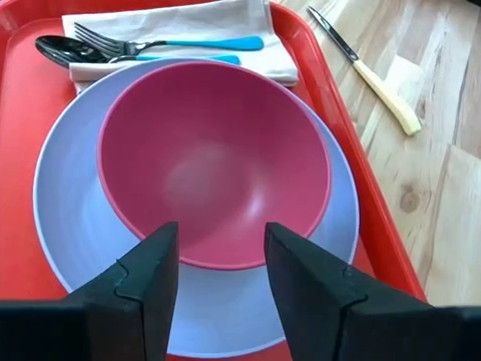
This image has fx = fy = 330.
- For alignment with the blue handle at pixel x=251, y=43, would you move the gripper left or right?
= right
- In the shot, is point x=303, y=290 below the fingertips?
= yes
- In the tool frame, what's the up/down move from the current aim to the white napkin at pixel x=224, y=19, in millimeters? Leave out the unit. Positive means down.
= -107
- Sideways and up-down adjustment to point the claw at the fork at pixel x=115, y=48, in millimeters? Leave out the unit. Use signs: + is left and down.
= 94, -73
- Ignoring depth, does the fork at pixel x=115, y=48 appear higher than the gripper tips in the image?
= yes
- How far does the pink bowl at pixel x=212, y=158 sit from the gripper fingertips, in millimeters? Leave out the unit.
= 169
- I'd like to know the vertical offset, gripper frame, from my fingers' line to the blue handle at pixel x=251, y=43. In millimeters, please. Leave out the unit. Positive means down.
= -80
